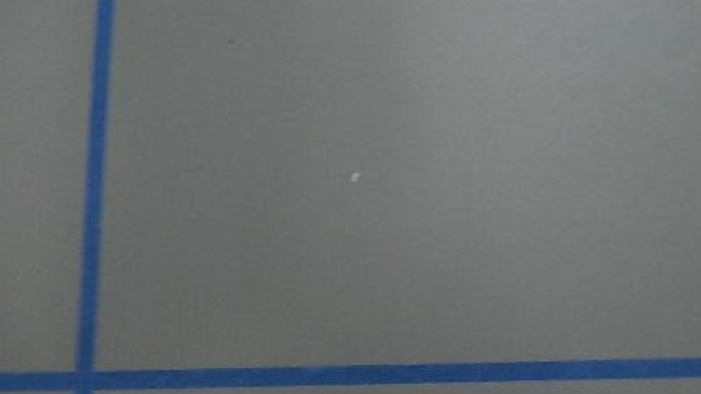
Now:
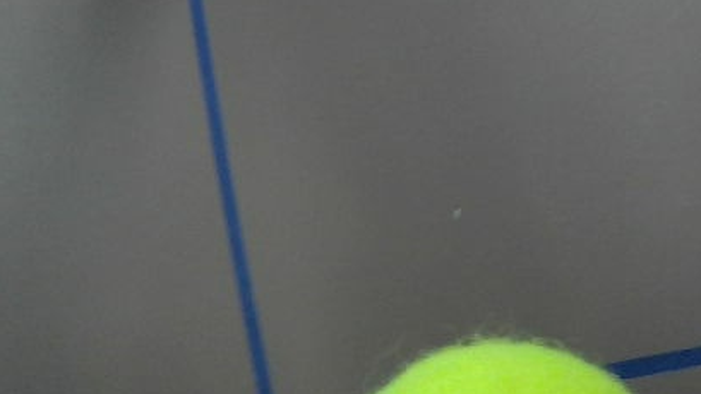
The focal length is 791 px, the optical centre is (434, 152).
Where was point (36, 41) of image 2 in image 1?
out of view
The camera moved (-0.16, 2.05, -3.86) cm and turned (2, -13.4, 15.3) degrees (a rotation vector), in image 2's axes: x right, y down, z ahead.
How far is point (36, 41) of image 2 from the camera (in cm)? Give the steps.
Same point in image 1: out of view, so can't triangulate
Depth by eye ≈ 57.1 cm
